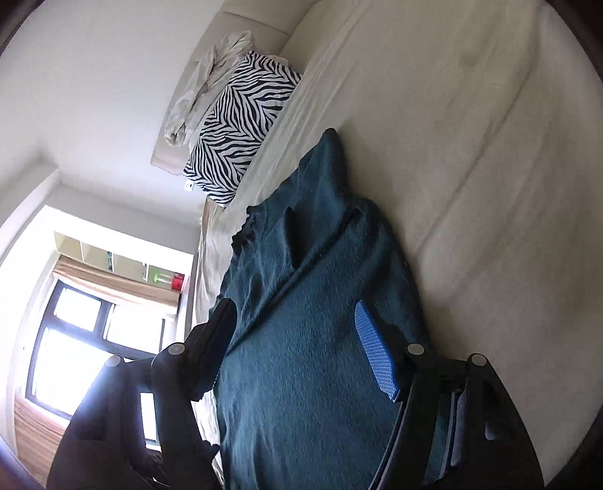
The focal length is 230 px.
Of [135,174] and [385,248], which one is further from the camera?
[135,174]

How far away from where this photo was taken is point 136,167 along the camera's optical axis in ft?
5.783

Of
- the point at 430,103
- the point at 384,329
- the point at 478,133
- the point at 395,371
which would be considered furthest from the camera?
the point at 430,103

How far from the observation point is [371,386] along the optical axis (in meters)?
0.134

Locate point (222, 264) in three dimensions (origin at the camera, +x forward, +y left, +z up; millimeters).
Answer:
(644, 212, -65)

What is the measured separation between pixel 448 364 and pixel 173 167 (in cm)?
213.6

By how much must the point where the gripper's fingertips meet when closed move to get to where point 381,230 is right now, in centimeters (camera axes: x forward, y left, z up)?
(3.9, -6.4, 4.5)

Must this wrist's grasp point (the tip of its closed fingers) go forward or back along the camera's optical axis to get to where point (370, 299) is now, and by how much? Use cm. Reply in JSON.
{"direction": "forward", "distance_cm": 3.3}

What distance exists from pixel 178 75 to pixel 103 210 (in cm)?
150.8

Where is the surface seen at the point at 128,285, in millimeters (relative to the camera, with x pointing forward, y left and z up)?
(2106, 1896, -495)

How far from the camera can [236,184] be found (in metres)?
0.838

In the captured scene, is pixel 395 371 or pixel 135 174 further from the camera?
pixel 135 174

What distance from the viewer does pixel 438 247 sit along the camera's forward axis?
128mm

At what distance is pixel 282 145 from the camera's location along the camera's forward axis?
486 mm

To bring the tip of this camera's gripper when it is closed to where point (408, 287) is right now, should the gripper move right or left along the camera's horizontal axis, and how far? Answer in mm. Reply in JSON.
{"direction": "right", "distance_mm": 72}

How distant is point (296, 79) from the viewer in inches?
23.18

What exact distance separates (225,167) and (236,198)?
14.0cm

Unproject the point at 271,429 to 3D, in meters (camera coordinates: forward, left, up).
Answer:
(0.211, 0.029, -0.224)

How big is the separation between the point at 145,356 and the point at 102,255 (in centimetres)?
121.6

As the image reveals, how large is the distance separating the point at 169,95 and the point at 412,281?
6.908 feet

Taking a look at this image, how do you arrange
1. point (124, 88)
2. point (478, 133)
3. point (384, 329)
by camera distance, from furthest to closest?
point (124, 88) → point (478, 133) → point (384, 329)

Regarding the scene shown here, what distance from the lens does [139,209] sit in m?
2.060

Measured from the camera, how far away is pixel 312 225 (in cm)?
26.2

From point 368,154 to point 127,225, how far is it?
240.4cm

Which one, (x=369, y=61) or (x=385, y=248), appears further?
(x=369, y=61)

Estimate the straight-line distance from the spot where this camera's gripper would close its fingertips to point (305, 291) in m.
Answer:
0.114

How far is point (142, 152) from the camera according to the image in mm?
1686
